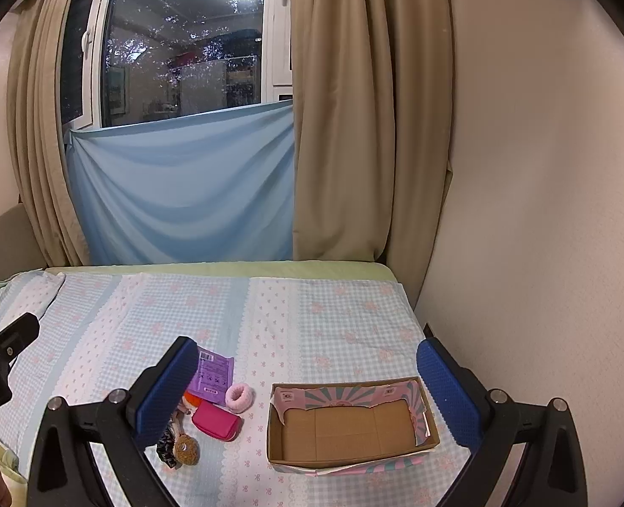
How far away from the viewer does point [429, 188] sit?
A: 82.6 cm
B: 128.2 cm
A: 82.6 cm
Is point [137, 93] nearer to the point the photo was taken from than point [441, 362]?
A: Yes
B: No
B: No
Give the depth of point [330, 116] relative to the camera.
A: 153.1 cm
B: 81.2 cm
B: 81.2 cm
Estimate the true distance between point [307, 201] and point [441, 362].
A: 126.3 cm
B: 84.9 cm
B: 84.9 cm
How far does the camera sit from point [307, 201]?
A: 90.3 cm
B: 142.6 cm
A: 90.3 cm
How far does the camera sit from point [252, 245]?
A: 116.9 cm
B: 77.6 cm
A: 116.9 cm
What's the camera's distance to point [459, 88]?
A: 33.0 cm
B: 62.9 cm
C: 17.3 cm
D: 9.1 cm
B: 62.9 cm
